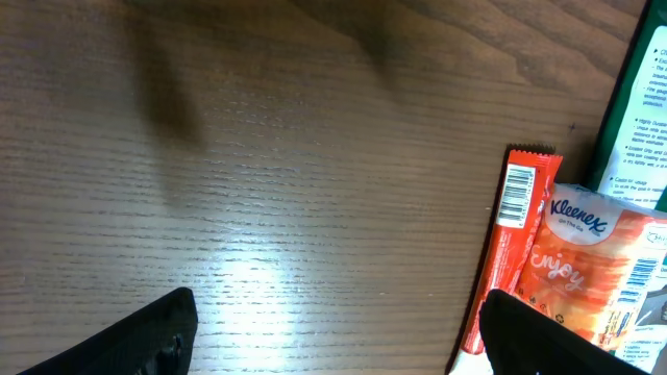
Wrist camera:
<question>In the picture, does the path from the orange-red bar seen at (516, 240) to the long green package seen at (641, 116) go down or up?</question>
<answer>up</answer>
<question>Which way in the image, up or down, should the robot move the orange Kleenex pack seen at (584, 261) to put it at the long green package seen at (641, 116)?</question>
<answer>up</answer>
<question>With the orange-red bar seen at (516, 240) as the goal, is the required motion of the long green package seen at (641, 116) to the left or to the right in the image?</question>
<answer>left</answer>
<question>Moving left or right — which one takes the gripper toward the orange Kleenex pack seen at (584, 261)?</question>
<answer>right</answer>
